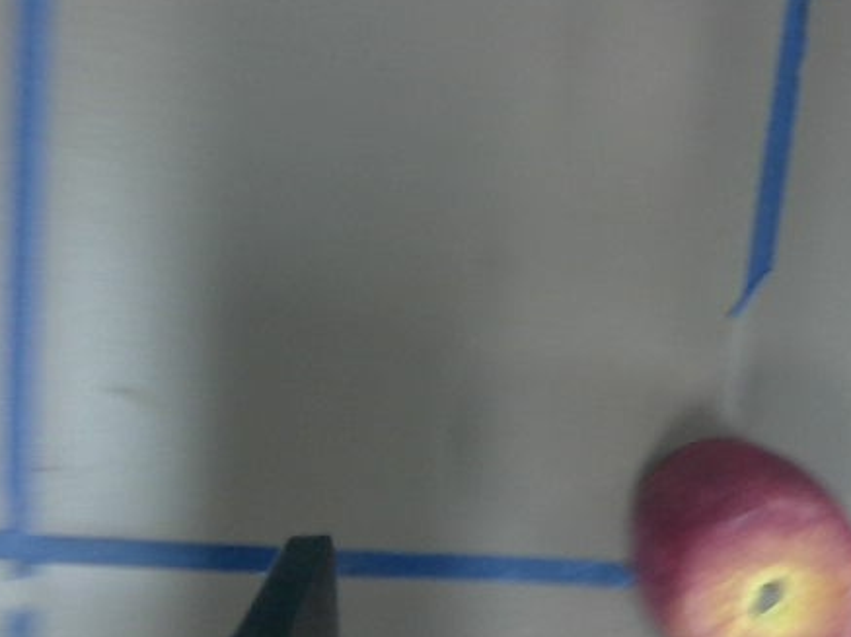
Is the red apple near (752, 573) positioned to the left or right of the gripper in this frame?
The answer is right.
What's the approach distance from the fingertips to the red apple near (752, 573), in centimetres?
Approximately 10.3 cm.
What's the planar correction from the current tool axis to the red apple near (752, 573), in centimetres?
It's 5.2 cm right and 5.7 cm down.
